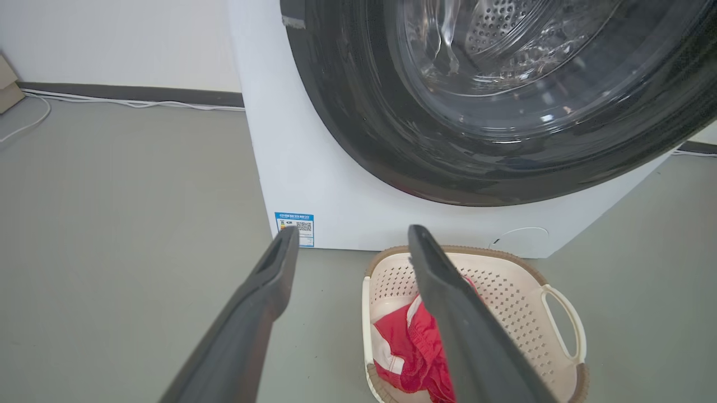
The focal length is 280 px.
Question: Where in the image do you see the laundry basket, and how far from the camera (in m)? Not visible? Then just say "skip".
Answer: [515, 291], 0.449 m

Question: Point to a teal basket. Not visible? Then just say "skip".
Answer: skip

